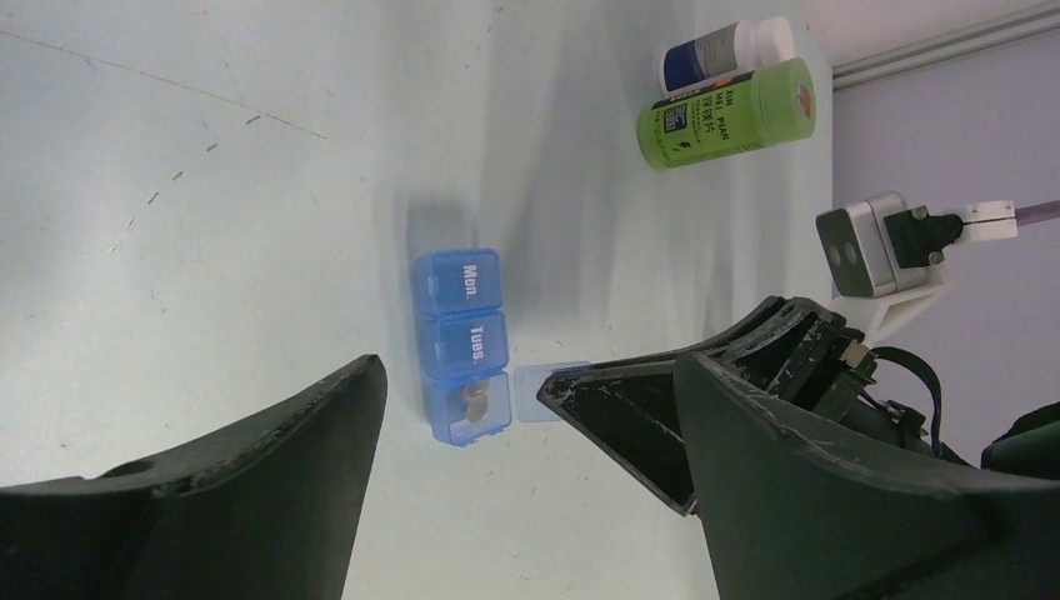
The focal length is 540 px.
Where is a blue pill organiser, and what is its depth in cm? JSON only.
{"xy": [461, 328], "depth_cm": 23.5}
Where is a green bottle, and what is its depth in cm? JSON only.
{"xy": [749, 113], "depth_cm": 33.3}
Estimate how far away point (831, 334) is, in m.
0.21
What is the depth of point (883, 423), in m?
0.22
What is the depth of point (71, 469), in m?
0.16
